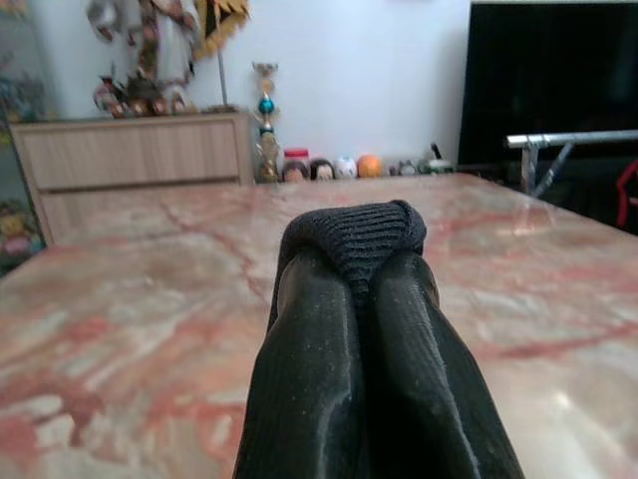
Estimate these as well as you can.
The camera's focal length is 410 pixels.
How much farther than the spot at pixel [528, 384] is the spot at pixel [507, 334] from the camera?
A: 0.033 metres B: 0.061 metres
B

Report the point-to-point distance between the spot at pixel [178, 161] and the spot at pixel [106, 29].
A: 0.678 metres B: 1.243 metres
A

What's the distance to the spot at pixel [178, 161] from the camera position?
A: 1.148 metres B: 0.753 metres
A

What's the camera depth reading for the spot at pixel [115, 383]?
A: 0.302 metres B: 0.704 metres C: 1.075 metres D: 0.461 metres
A

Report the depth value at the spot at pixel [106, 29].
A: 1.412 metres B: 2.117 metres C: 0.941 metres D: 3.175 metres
A

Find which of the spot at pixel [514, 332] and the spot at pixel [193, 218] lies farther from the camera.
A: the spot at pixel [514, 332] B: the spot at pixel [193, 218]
B

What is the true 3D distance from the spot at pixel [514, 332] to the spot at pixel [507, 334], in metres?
0.007 metres

